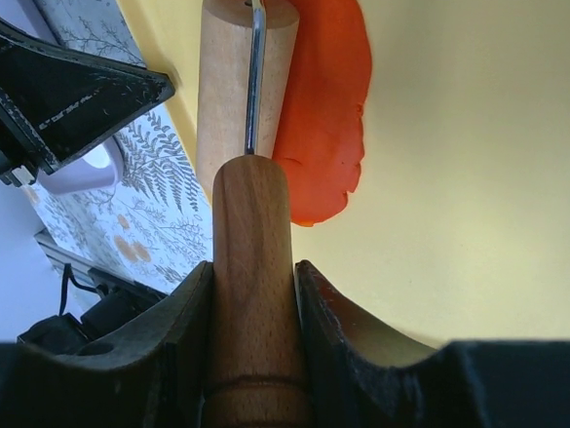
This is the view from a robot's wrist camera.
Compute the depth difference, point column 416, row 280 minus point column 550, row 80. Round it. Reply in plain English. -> Something like 9 centimeters.
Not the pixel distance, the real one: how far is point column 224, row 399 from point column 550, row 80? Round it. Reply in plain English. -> Around 14 centimeters.
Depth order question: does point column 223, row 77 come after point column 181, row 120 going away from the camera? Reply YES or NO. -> NO
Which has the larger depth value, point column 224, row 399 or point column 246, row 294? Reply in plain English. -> Point column 246, row 294 is further away.
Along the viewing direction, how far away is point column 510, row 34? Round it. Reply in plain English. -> 14 centimeters, roughly.
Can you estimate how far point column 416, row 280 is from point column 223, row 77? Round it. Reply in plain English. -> Somewhere around 14 centimeters.
